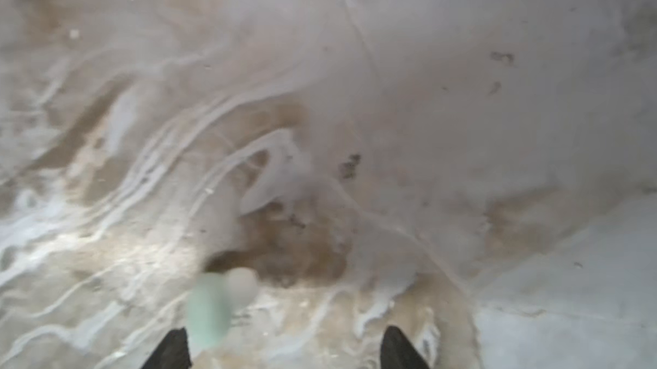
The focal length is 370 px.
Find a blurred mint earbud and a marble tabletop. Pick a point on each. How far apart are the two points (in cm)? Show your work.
Blurred mint earbud: pixel (208, 315), depth ~ 12.5 cm
Marble tabletop: pixel (563, 99), depth ~ 11.9 cm
Offset in the image plane ~ 13.6 cm
Depth offset = 12.5 - 11.9 = 0.6 cm
Total distance = sqrt(offset in the image plane**2 + depth offset**2) = sqrt(13.6**2 + 0.6**2) = 13.6 cm
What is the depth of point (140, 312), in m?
0.128
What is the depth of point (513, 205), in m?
0.124
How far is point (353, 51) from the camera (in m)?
0.116
